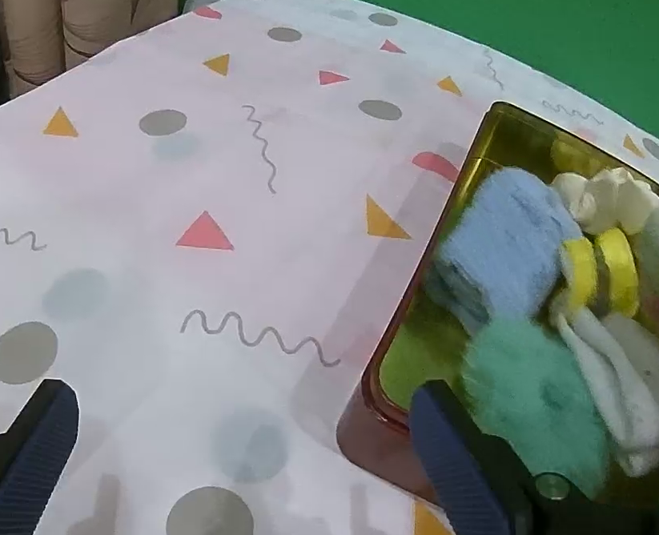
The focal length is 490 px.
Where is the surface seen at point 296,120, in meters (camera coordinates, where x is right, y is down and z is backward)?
(-0.020, -0.098, -0.319)

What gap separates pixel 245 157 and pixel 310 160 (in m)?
0.039

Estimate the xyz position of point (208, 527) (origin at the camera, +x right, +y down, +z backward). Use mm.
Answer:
(-40, 94, -157)

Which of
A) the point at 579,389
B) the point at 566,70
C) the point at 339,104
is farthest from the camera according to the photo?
the point at 566,70

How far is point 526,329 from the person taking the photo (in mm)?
201

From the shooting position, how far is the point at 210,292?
0.218 m

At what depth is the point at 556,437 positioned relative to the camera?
0.171 m

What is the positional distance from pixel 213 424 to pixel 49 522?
75 mm

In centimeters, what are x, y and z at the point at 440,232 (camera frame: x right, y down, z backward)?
(4.7, -1.4, -20.4)

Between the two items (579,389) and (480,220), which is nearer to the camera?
(579,389)

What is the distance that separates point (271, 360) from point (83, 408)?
0.264 feet

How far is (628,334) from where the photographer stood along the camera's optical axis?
0.192 m

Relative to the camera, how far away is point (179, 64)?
35.0 centimetres

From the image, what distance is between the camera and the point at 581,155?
0.957ft

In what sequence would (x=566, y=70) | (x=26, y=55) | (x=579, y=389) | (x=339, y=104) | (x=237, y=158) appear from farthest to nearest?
1. (x=566, y=70)
2. (x=26, y=55)
3. (x=339, y=104)
4. (x=237, y=158)
5. (x=579, y=389)

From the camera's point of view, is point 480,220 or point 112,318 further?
point 480,220

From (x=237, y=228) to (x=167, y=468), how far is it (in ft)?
0.412

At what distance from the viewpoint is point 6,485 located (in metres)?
0.065

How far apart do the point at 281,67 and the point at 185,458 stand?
11.93 inches

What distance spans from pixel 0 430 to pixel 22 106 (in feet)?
0.785

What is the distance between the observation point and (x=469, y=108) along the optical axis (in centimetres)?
37.7

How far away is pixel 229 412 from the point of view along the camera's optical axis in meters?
0.186

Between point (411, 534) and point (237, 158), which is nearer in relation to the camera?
point (411, 534)
